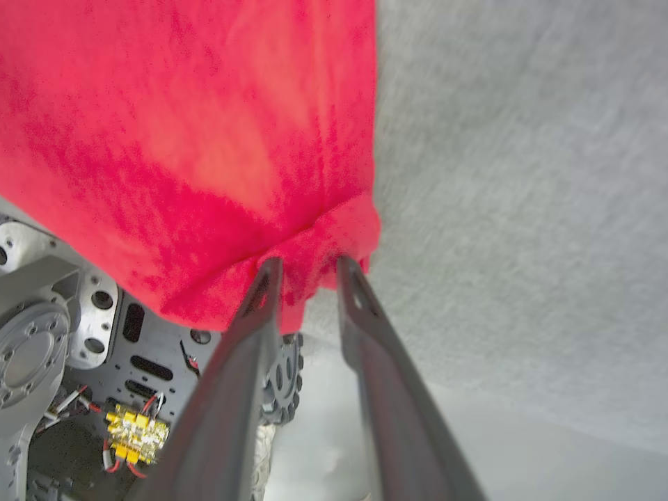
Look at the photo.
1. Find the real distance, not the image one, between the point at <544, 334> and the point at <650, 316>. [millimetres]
Straight line: 35 mm.
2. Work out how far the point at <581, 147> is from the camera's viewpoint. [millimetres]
Close to 104 mm.
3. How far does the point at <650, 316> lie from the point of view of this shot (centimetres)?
I'd estimate 12.7 cm.
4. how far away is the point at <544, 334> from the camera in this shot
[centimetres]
Close to 13.4 cm.
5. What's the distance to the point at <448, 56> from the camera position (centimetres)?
Depth: 9.5 cm.
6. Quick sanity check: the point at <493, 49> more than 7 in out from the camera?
No.
